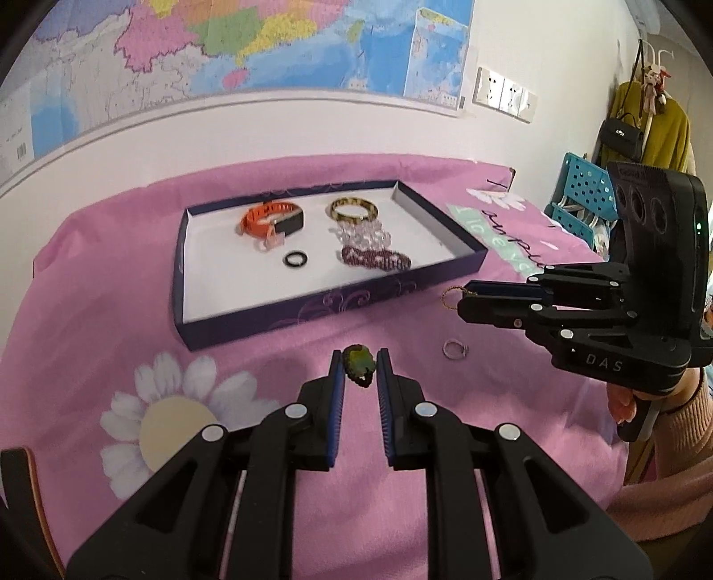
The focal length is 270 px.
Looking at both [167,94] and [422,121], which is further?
[422,121]

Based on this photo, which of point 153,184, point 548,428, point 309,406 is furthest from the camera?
point 153,184

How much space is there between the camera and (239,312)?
17.3 centimetres

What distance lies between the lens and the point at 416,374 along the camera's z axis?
188 millimetres

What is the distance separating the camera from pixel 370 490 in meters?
0.124

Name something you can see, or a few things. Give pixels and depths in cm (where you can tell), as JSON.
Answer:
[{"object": "green stone ornament", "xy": [358, 362], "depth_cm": 12.4}, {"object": "navy tray", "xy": [312, 312], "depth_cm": 20.6}, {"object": "silver ring", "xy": [456, 348]}, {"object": "black ring", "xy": [295, 259]}, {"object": "gold bangle", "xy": [354, 208]}, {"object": "maroon bead bracelet", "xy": [375, 259]}]

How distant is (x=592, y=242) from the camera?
0.704 metres

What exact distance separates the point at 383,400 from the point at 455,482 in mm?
43

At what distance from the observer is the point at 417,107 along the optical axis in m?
0.413

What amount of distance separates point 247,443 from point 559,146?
42.33 inches

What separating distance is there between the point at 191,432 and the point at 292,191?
0.945 feet

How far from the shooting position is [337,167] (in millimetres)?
411

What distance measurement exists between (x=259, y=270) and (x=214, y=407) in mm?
137

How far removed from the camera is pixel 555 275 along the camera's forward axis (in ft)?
0.500

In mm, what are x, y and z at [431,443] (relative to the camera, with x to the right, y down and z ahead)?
(21, 44, 67)

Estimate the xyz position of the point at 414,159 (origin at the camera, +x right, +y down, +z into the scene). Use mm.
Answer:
(106, -243, 471)

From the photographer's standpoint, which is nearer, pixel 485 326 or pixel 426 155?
pixel 485 326

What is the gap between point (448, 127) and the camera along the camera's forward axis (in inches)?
18.43
